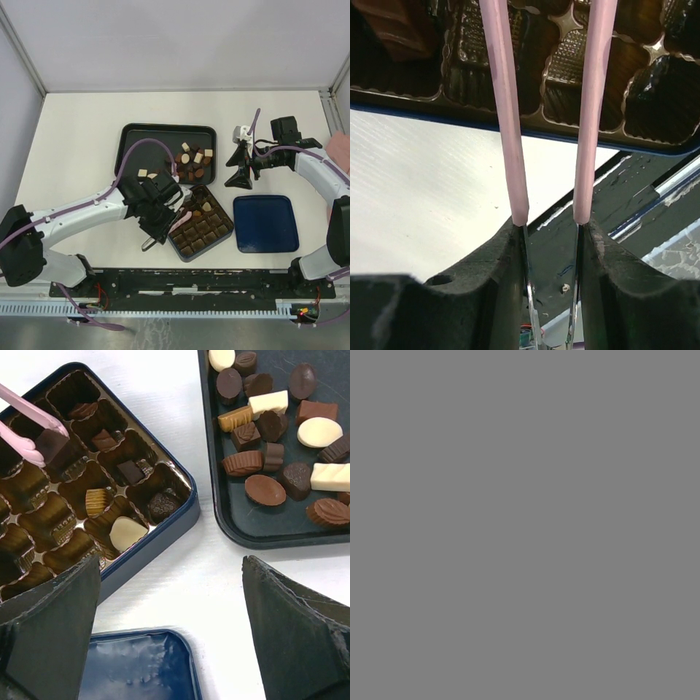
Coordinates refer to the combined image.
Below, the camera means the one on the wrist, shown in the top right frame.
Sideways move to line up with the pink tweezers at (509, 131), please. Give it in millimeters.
left: 13
